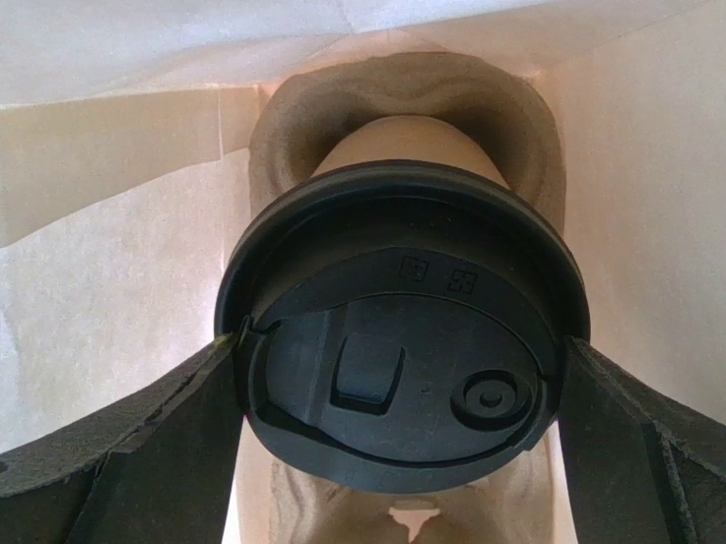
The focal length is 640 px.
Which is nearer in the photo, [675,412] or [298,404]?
[675,412]

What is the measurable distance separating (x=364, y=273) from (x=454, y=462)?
5.0 centimetres

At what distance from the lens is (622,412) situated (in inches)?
3.96

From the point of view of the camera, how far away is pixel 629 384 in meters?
0.111

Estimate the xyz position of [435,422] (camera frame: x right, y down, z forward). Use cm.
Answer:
(1.6, 3.3, 14.1)

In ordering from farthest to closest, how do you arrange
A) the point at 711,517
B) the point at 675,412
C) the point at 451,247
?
the point at 451,247 → the point at 675,412 → the point at 711,517

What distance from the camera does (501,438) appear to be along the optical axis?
141 mm

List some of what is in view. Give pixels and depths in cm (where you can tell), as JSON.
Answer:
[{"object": "pulp carrier", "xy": [405, 88]}, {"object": "black lid", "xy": [405, 344], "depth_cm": 13.5}, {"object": "coffee", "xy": [405, 153]}]

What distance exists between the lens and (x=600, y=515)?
0.112 meters

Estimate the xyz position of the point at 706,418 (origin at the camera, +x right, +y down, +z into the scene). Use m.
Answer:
(0.052, 0.022, 0.093)

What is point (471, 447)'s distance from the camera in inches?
5.61

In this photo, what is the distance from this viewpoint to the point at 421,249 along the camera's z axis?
0.126 metres

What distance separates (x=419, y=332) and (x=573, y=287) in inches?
1.45

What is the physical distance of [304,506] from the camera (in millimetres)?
217

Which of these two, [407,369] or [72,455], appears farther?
[407,369]

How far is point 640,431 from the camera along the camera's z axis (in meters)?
0.092

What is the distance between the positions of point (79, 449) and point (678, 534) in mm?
79

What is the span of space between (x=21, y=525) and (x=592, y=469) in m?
0.093
